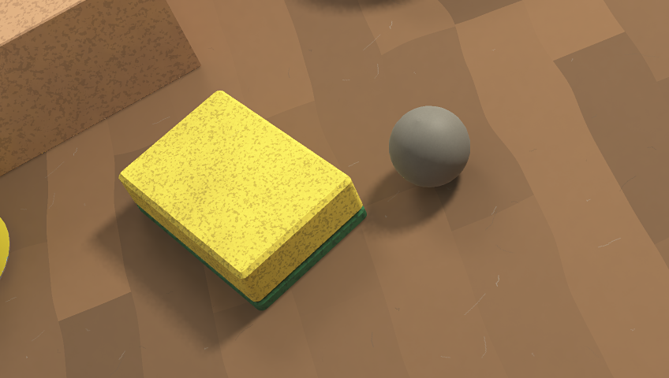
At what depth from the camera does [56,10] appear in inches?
24.48

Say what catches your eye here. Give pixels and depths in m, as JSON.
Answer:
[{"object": "ball", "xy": [429, 146], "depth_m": 0.545}]

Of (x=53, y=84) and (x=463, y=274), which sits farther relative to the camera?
(x=53, y=84)

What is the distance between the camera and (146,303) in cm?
58.0

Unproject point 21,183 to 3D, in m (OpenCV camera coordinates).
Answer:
(-0.162, -0.003, 0.659)

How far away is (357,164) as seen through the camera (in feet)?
1.953

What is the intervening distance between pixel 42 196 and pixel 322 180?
16.9 cm

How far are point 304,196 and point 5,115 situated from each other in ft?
0.598

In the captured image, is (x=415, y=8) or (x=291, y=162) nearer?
(x=291, y=162)

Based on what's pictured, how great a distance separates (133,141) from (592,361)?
10.82 inches

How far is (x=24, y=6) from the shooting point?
2.075 ft

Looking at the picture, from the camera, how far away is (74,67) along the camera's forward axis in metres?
0.643

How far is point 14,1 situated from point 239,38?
0.118 m

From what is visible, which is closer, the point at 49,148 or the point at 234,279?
the point at 234,279

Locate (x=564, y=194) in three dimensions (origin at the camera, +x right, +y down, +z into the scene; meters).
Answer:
(0.099, 0.002, 0.547)

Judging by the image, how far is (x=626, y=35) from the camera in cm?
59.5

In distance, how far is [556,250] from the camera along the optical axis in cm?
52.9

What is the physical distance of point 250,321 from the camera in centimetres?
55.5
